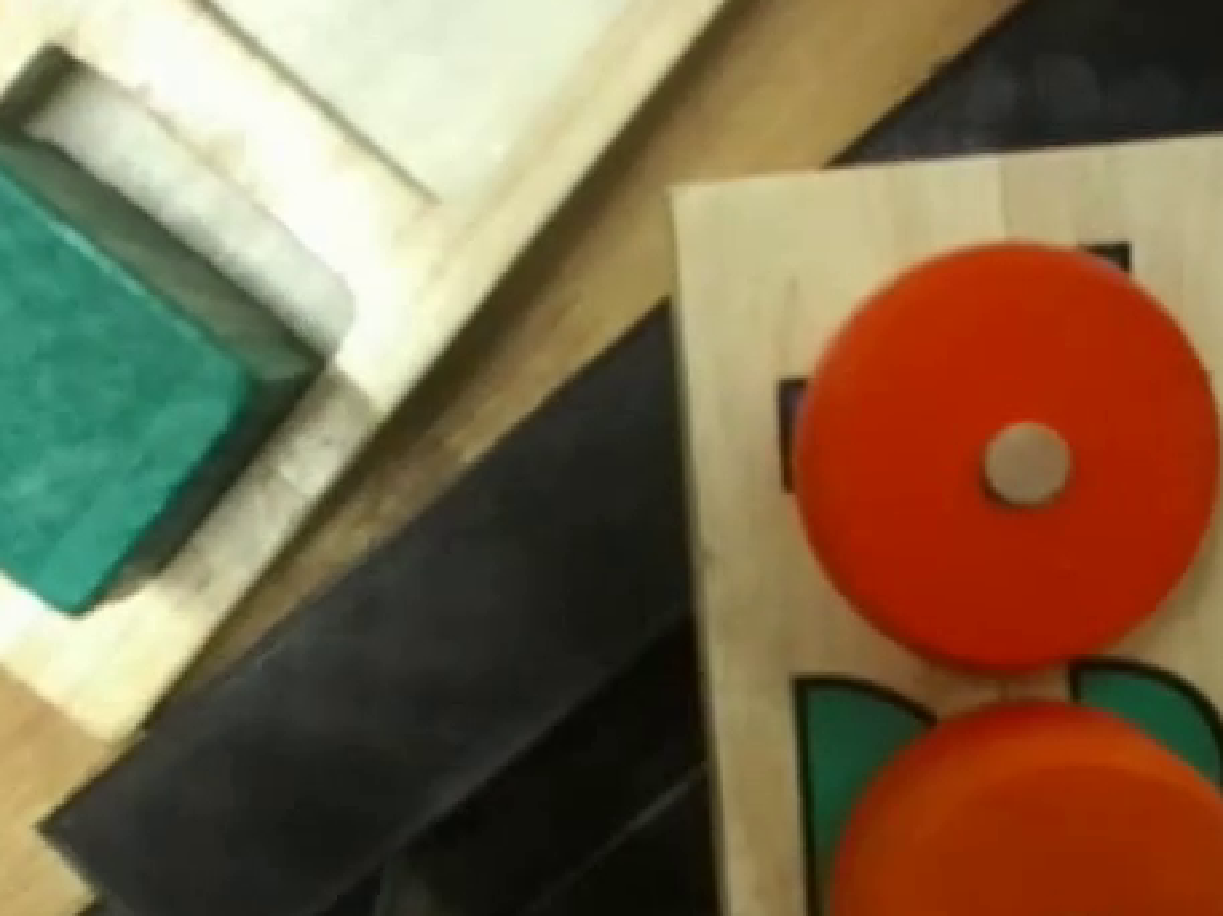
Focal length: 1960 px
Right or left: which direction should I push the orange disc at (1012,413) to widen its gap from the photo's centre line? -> right
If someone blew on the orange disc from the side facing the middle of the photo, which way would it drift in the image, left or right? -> right
